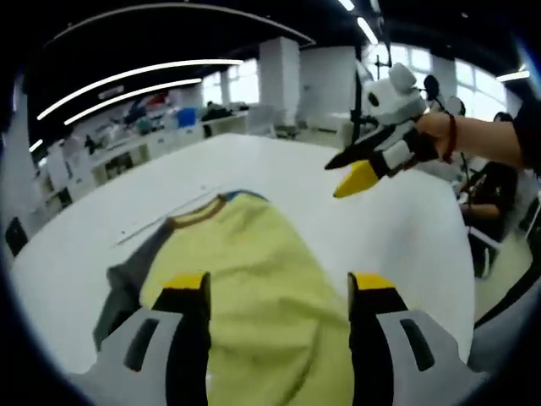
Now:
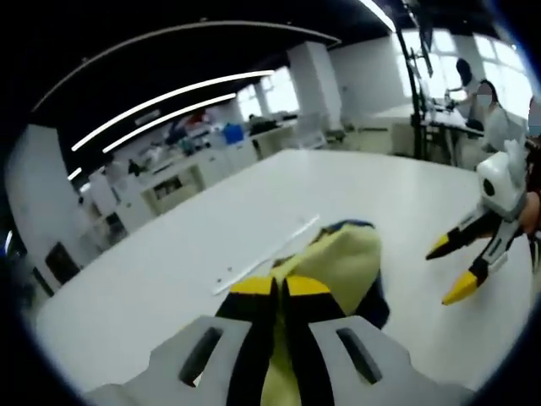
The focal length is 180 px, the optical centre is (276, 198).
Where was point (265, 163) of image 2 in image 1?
[200, 144]
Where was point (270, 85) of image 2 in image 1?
[236, 75]
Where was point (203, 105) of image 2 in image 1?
[166, 86]
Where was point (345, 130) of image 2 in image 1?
[298, 127]
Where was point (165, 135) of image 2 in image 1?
[125, 113]
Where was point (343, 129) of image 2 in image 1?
[296, 126]
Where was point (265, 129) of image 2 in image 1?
[218, 117]
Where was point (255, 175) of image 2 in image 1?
[187, 153]
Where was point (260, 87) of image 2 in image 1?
[226, 76]
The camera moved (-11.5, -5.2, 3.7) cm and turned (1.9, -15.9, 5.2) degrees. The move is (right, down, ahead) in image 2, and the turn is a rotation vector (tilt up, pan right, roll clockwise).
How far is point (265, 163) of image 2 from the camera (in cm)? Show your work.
In image 1: (200, 144)
Lens distortion: too large to triangulate
Depth: about 93.8 cm
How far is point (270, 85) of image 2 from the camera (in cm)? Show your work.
In image 1: (236, 75)
Lens distortion: too large to triangulate
Depth: about 497.8 cm
